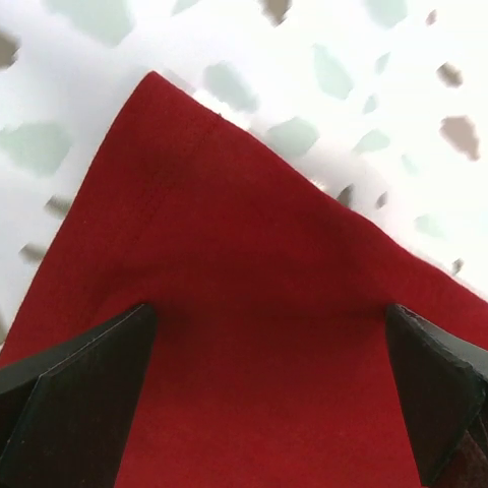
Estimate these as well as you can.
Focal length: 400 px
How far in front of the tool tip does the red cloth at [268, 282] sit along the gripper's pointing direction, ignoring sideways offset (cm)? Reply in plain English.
The approach depth from the fingertips to the red cloth at [268, 282] is about 0.7 centimetres.
